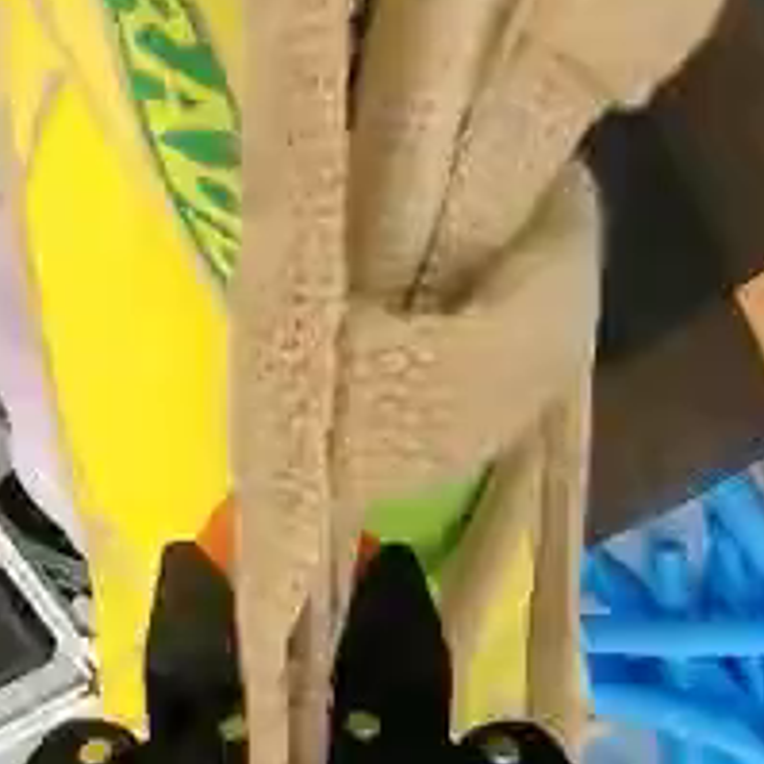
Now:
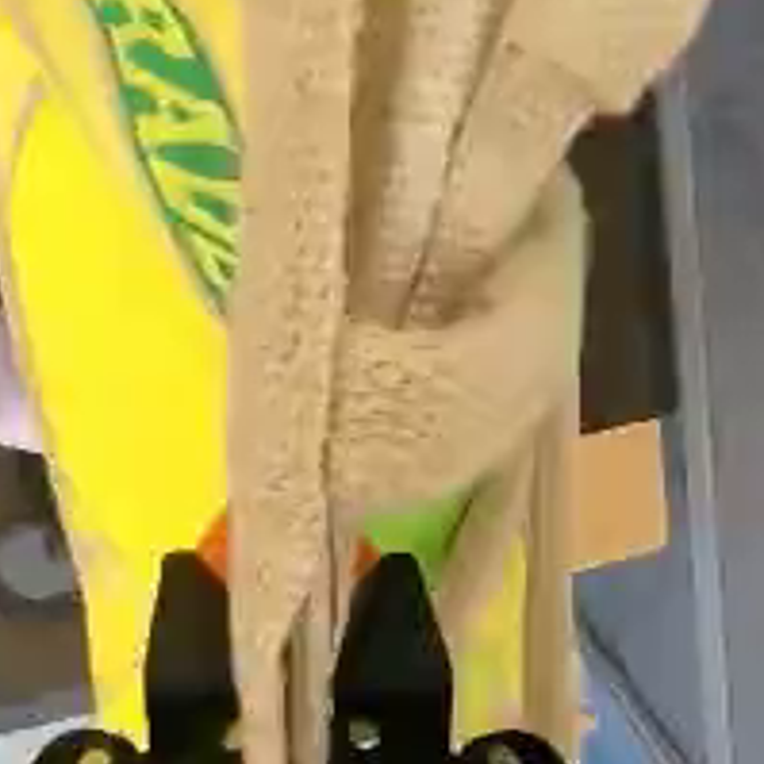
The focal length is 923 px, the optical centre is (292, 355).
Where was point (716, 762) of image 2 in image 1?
out of view
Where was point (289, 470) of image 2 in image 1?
moved
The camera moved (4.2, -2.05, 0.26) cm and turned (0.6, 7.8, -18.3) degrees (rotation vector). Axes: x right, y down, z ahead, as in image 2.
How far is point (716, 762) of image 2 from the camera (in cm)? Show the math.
Match in image 1: out of view, so can't triangulate
Estimated depth ≈ 82.0 cm
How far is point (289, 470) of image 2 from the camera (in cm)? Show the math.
Match in image 1: it moved, so can't triangulate
Estimated depth ≈ 9.0 cm
